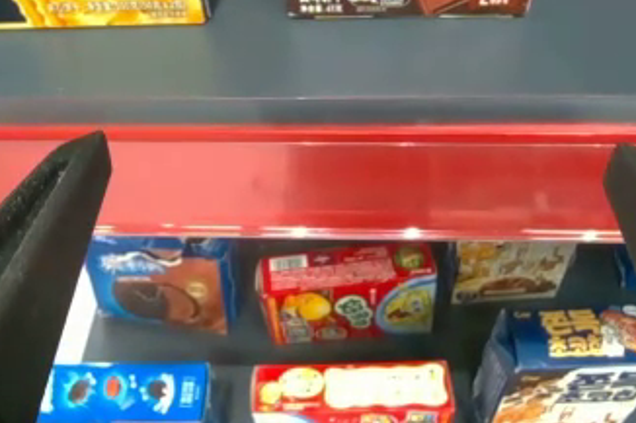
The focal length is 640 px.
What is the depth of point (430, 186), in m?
0.202
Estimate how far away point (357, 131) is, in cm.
19.8
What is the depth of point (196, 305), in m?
0.534
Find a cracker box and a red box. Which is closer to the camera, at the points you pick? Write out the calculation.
Cracker box: at (334, 410), depth ≈ 43.7 cm
Red box: at (342, 293), depth ≈ 50.2 cm
Comparison: 43.7 < 50.2
Closer: cracker box
